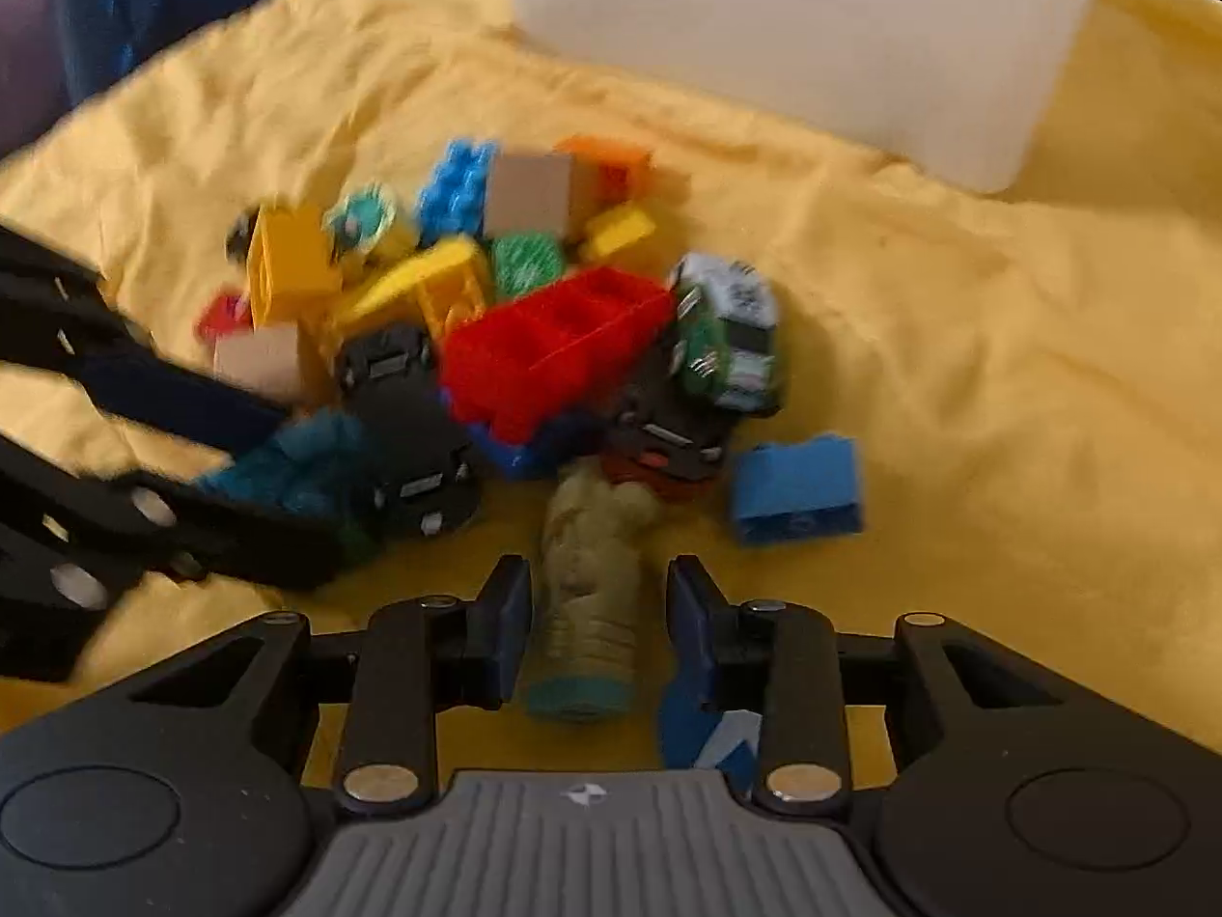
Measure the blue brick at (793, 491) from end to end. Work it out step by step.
Real size ≈ 3.2 cm
Endpoints: (728, 502), (861, 480)
Size in pixels = √((861 - 728)² + (502 - 480)²) = 135 px
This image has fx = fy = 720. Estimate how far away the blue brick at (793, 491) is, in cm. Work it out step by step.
Depth = focal length · real size / size in pixels = 720 · 3.2 / 135 = 17.1 cm
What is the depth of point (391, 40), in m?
0.316
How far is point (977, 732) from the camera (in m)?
0.060
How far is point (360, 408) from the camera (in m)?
0.178
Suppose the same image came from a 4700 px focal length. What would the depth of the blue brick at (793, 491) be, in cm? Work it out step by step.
Depth = focal length · real size / size in pixels = 4700 · 3.2 / 135 = 111.4 cm
